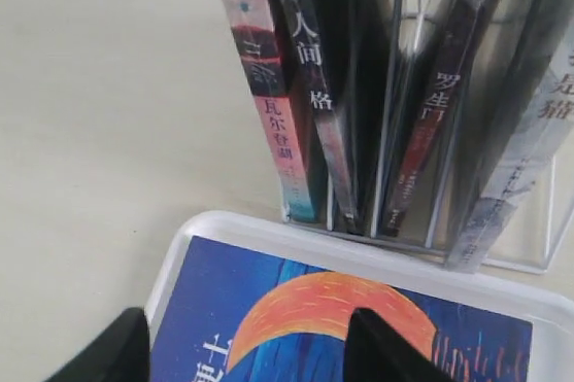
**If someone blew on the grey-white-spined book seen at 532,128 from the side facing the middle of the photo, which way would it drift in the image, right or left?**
right

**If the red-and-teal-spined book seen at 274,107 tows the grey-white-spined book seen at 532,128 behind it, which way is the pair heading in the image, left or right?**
left

